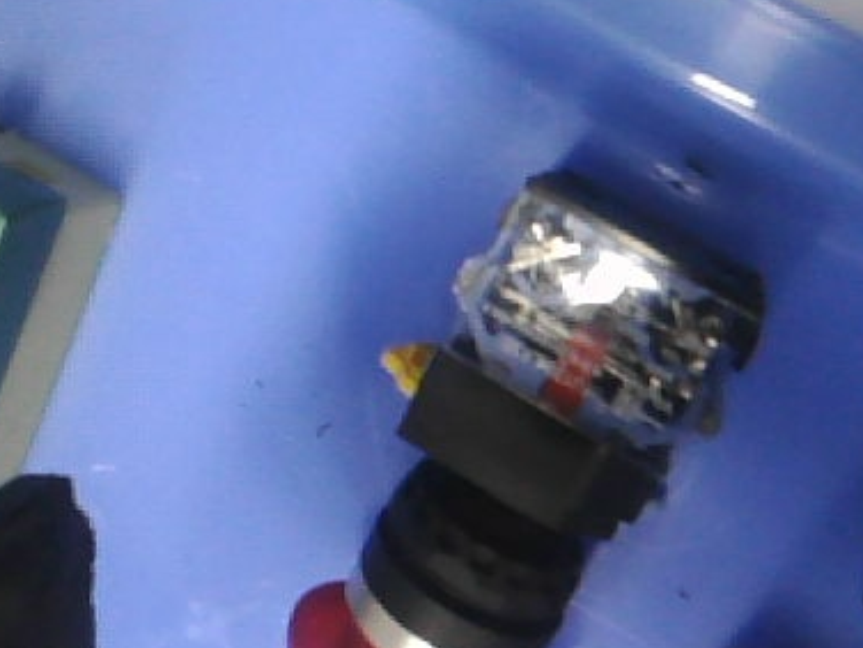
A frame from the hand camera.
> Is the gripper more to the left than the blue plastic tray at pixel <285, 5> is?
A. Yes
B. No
B
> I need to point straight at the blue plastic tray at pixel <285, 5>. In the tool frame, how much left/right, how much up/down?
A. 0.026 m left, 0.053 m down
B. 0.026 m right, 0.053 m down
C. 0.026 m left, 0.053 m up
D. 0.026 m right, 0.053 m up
C
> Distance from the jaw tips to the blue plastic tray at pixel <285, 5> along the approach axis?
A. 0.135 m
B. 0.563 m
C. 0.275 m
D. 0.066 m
D
